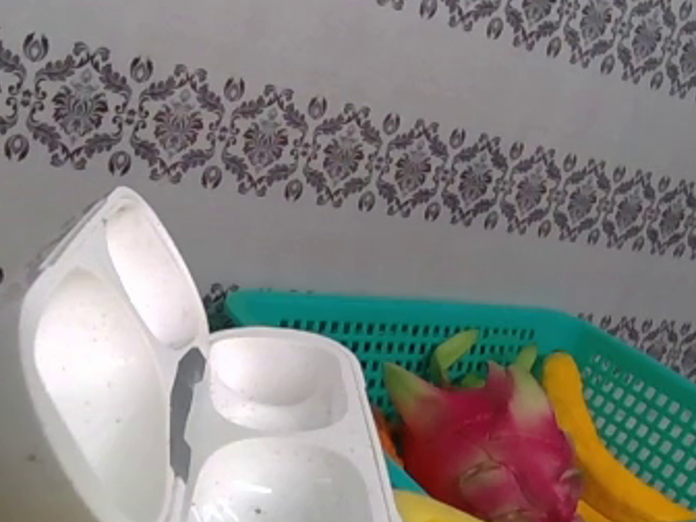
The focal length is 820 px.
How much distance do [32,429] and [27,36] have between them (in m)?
0.407

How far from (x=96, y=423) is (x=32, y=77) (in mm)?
403

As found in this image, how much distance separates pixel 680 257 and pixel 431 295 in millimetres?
282

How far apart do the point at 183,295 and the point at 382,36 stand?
45.1 centimetres

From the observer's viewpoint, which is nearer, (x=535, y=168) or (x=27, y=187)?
(x=27, y=187)

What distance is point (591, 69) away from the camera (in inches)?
24.75

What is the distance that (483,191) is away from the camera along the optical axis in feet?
2.038

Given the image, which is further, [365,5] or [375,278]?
[375,278]

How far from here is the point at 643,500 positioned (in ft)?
1.746

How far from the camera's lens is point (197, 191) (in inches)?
19.55

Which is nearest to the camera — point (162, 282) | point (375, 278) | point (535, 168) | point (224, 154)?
point (162, 282)

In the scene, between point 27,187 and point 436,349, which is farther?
point 436,349

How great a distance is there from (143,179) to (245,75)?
0.285 feet

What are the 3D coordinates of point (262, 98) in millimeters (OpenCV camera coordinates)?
(-53, -99, 495)

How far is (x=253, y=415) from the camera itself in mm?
89

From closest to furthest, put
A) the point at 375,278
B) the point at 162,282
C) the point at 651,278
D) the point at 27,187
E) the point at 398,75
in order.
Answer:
the point at 162,282 < the point at 27,187 < the point at 398,75 < the point at 375,278 < the point at 651,278

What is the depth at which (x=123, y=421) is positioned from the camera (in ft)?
0.213

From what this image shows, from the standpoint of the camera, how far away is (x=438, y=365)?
1.985ft

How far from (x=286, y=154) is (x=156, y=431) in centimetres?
45.8

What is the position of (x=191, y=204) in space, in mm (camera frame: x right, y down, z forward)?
(-97, -35, 498)

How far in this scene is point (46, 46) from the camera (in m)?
0.416

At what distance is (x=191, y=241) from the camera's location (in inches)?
20.06

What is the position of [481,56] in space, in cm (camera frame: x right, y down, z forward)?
(9.1, -14.0, 57.1)
